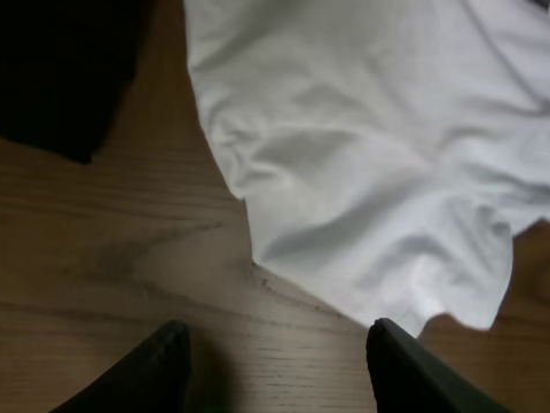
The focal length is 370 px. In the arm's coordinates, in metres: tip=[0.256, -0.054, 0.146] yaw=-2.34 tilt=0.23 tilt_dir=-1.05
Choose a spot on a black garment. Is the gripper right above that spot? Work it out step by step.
Black garment: pixel (23, 63)
Where the gripper would land: (263, 202)
Offset right in the image ≈ -0.120 m
Offset up in the image ≈ 0.080 m
Image right, in the arm's axes = (cos(yaw), sin(yaw)) = (cos(-2.34), sin(-2.34)) = (-0.696, -0.718)
Image up, in the arm's axes = (-sin(yaw), cos(yaw)) = (0.718, -0.696)
Move = offset right × image right + offset up × image up = -0.120 × (-0.696, -0.718) + 0.080 × (0.718, -0.696) = (0.141, 0.030) m
Target = tip + move = (0.256, -0.054) + (0.141, 0.030) = (0.397, -0.024) m
Length of the move = √(0.141² + 0.030²) = 0.144 m
Lined up (within 0.02 m)? 0.144 ≥ 0.02, so no
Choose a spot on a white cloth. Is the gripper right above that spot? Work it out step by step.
White cloth: pixel (421, 124)
Where the gripper would land: (263, 202)
Offset right in the image ≈ 0.102 m
Offset up in the image ≈ 0.053 m
Image right, in the arm's axes = (cos(yaw), sin(yaw)) = (cos(-2.34), sin(-2.34)) = (-0.696, -0.718)
Image up, in the arm's axes = (-sin(yaw), cos(yaw)) = (0.718, -0.696)
Move = offset right × image right + offset up × image up = 0.102 × (-0.696, -0.718) + 0.053 × (0.718, -0.696) = (-0.033, -0.110) m
Target = tip + move = (0.256, -0.054) + (-0.033, -0.110) = (0.223, -0.164) m
Length of the move = √((-0.033)² + (-0.110)²) = 0.115 m
Lined up (within 0.02 m)? 0.115 ≥ 0.02, so no
